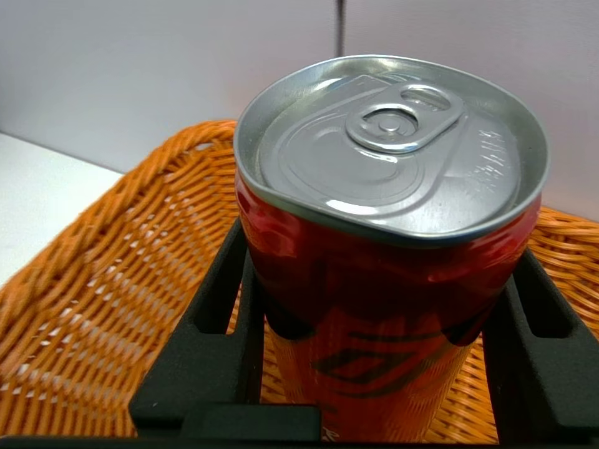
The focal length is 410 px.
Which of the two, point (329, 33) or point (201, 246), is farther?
point (201, 246)

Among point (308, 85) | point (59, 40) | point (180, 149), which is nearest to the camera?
point (308, 85)

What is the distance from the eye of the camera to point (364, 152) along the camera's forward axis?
8.7cm

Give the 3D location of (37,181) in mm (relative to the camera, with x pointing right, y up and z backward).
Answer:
(-209, 35, -341)

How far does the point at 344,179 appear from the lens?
8.1cm

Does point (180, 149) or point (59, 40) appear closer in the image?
point (180, 149)

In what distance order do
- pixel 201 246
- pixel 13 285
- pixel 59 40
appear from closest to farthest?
pixel 13 285, pixel 201 246, pixel 59 40

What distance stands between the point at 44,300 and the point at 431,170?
0.530 ft

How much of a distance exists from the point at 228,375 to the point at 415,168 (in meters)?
0.054

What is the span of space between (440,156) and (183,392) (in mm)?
68

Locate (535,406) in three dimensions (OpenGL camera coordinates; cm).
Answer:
(4.2, -3.3, -6.8)

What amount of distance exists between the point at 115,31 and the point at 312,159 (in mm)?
207

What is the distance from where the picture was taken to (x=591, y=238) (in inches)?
6.75

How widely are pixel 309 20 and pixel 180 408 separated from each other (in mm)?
166

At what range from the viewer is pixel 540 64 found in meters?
0.150

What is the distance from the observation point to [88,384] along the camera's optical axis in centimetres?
18.3

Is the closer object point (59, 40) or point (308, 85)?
point (308, 85)

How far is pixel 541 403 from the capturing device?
6.7 centimetres

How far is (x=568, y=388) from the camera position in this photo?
66 millimetres

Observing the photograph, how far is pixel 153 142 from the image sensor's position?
29.7cm

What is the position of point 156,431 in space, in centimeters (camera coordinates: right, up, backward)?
(-2.4, -3.4, -6.9)

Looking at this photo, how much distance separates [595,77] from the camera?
0.144 m

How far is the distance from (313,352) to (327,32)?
14.4 cm
